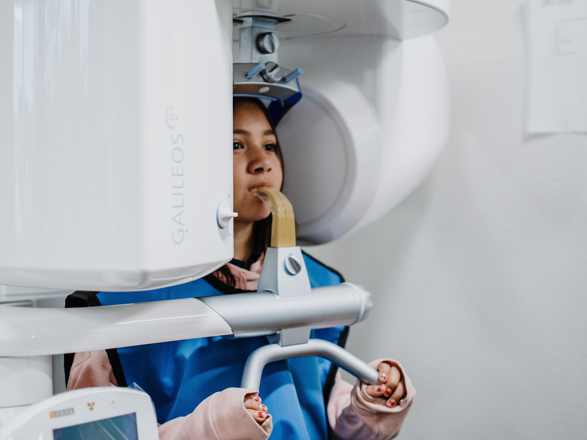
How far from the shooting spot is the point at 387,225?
4.10ft

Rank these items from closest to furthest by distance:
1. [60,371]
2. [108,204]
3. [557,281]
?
[108,204]
[60,371]
[557,281]

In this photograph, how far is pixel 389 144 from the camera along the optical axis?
2.95ft

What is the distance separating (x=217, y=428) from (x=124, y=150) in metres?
0.37

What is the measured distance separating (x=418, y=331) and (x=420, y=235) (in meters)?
0.24

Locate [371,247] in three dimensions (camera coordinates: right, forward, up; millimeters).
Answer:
(214, 1291, -76)

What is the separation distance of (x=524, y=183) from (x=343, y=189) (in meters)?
0.43

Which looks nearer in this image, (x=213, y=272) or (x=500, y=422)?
(x=213, y=272)

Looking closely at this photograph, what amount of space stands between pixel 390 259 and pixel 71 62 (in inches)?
36.9

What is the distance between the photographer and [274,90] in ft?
2.73

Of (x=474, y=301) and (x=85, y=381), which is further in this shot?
(x=474, y=301)

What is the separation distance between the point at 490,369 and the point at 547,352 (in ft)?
0.43

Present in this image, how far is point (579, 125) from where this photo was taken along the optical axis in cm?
97

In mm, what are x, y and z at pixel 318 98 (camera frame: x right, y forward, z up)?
(49, 916, 236)

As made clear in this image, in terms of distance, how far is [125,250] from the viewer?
474 millimetres

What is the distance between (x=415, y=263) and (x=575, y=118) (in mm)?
482

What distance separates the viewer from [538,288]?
1.03 metres

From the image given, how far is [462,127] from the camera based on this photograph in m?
1.12

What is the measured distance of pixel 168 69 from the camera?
49 cm

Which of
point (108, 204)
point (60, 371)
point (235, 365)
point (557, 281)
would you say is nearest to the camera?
point (108, 204)

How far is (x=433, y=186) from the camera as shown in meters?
1.17

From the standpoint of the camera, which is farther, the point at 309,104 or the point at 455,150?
the point at 455,150

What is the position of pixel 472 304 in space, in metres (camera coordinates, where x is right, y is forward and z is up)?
(0.43, 1.11, -0.20)
